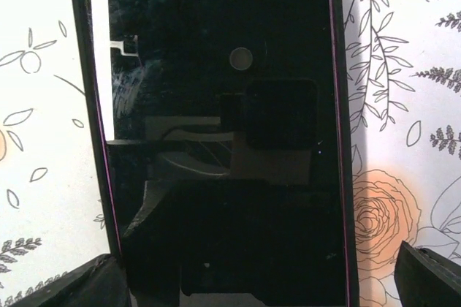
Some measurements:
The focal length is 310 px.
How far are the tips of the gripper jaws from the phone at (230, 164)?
approx 3.5 centimeters
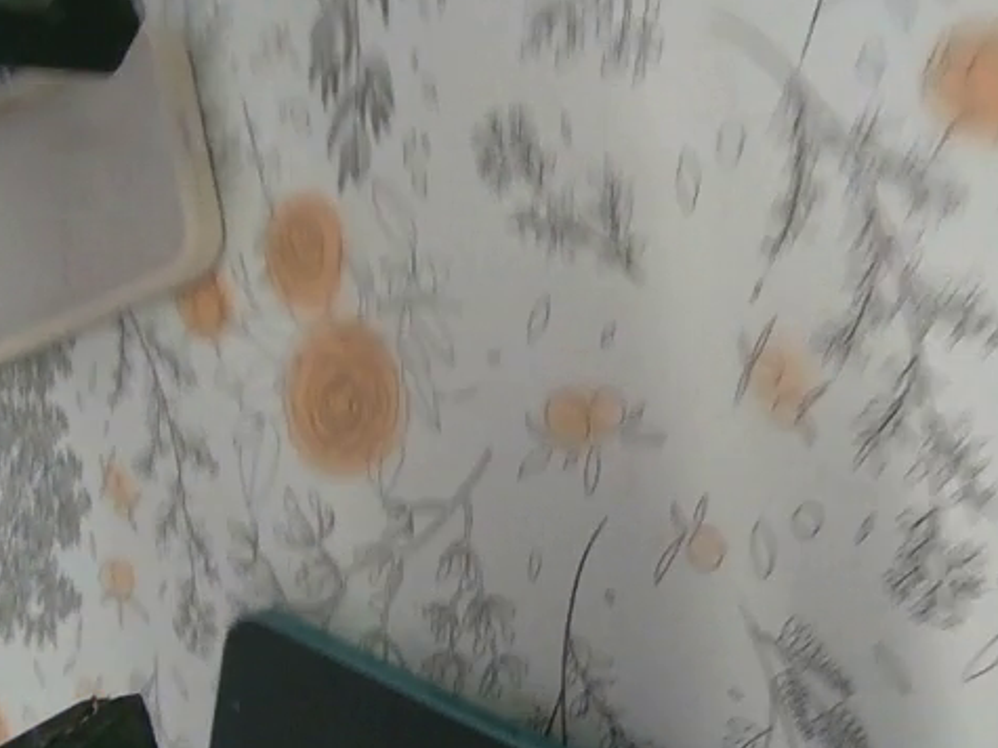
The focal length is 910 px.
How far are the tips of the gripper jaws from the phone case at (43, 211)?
approx 27.0 centimeters
